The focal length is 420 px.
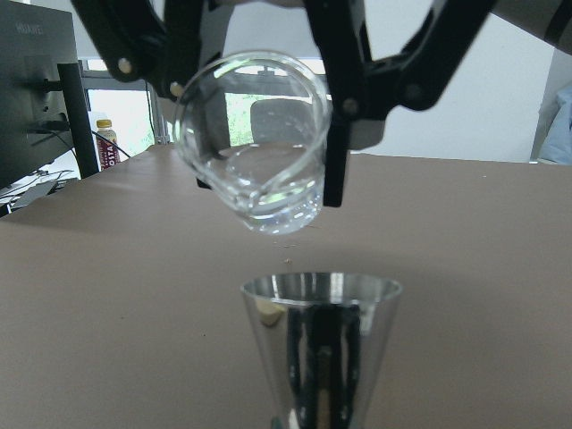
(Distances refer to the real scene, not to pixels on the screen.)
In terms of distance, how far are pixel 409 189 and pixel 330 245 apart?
31.2cm

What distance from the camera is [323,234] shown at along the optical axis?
63.3 centimetres

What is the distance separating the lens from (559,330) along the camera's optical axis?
0.42 m

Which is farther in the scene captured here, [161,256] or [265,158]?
[161,256]

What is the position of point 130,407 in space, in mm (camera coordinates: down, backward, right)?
(152, -330, -124)

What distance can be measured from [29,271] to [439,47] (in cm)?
55.9

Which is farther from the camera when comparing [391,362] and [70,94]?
[70,94]

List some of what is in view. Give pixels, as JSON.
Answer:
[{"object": "tilted glass", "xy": [255, 144]}]

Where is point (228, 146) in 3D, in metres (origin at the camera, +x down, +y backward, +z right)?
(-0.025, -0.145, -0.020)

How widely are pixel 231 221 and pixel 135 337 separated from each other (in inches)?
11.74

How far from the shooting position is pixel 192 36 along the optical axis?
0.446 ft

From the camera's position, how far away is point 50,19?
907 millimetres

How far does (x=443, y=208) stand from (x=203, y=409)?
55.8 cm

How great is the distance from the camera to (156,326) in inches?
16.71

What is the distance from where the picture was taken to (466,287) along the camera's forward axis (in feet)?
1.63

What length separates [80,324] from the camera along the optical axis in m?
0.43

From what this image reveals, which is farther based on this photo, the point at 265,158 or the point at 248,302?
the point at 265,158

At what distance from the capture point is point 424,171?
0.96 m
